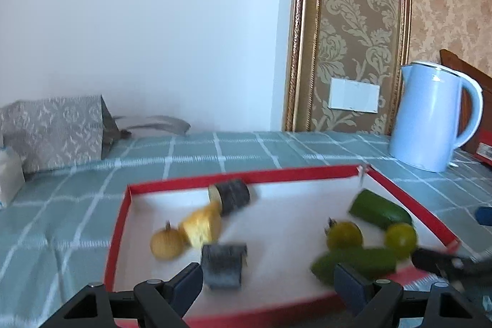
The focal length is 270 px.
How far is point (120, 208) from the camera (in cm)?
23.1
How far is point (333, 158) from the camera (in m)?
0.492
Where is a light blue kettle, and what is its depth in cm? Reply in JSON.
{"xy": [424, 141], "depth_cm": 49.2}
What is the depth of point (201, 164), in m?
0.422
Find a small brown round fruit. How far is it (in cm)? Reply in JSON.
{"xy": [167, 243], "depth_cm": 21.0}
